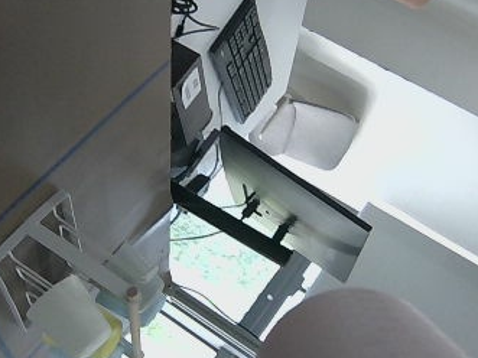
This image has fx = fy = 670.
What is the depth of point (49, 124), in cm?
76.0
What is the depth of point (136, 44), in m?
0.83
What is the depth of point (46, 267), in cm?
95.1
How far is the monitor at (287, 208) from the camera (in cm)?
128.7
